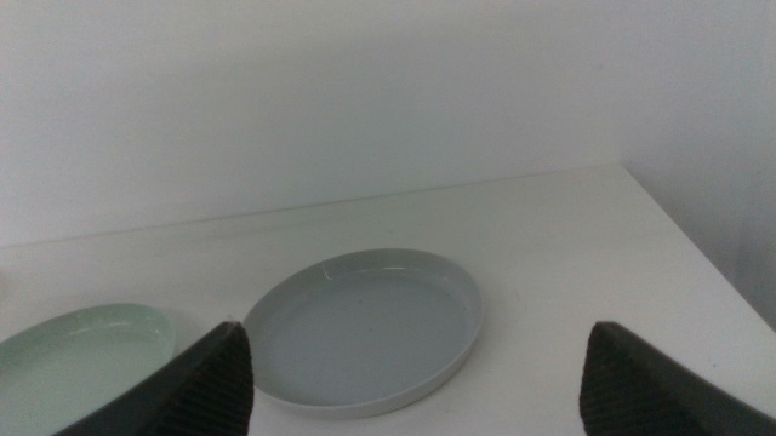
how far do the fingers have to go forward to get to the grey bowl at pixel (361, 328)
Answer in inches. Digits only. 10.5
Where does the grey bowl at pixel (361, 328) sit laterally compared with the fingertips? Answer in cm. left 2.8
